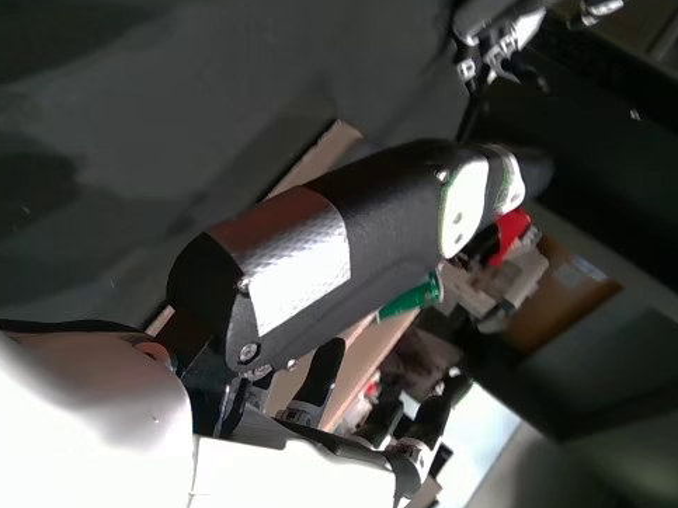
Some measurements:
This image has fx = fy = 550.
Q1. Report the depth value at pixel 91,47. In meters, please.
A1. 0.160 meters

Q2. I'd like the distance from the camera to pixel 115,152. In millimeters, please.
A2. 195 millimeters

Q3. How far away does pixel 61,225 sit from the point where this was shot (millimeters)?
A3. 194 millimeters

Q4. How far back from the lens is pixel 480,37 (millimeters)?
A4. 418 millimeters

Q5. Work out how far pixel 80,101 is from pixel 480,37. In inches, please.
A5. 13.1 inches

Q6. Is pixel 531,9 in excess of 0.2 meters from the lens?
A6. Yes

